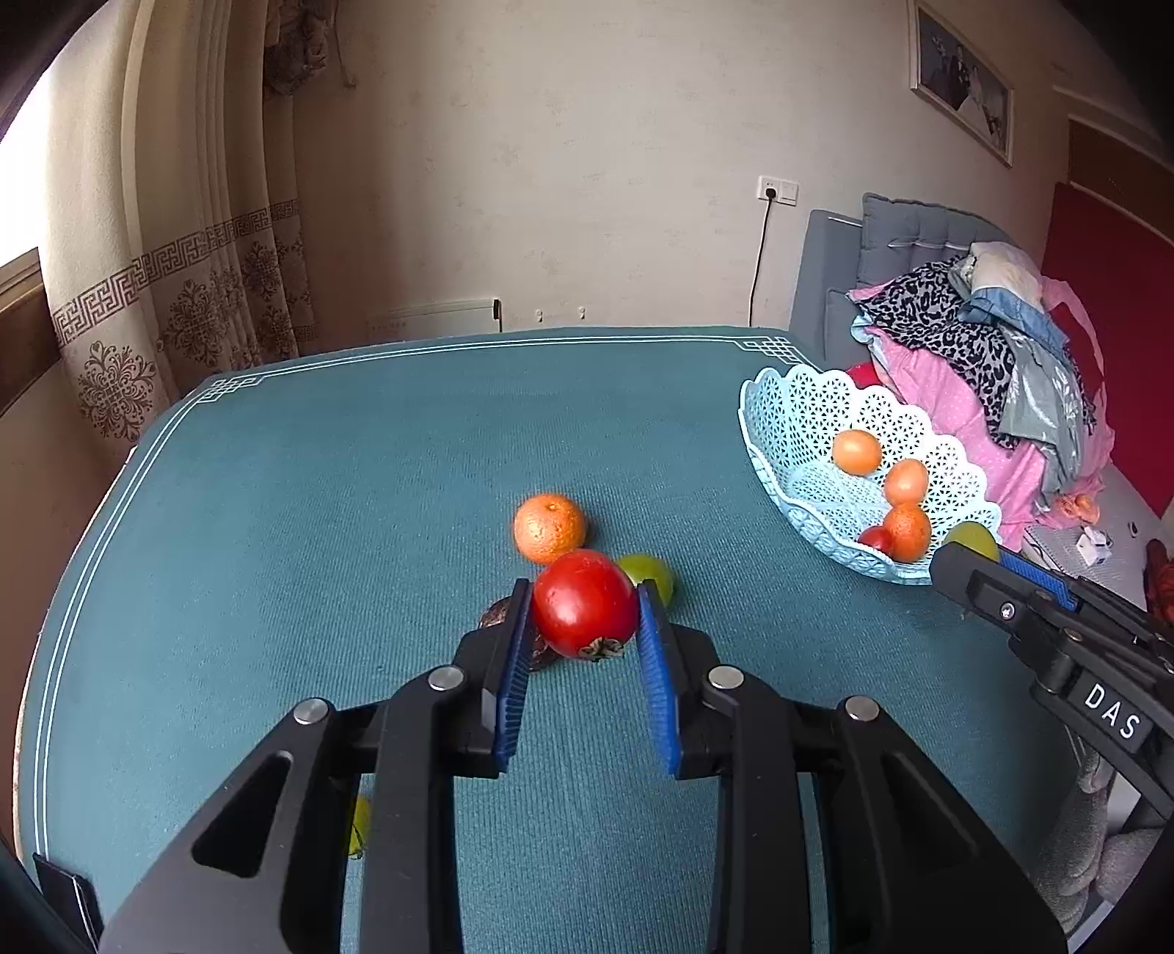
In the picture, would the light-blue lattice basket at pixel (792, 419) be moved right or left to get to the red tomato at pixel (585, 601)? Left.
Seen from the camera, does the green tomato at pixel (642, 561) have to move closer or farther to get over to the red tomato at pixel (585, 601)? Closer.
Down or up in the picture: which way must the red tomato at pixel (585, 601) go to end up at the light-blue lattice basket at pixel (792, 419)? Up.
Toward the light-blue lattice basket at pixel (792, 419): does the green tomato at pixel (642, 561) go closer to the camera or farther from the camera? Farther.
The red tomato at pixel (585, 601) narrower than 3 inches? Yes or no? Yes.
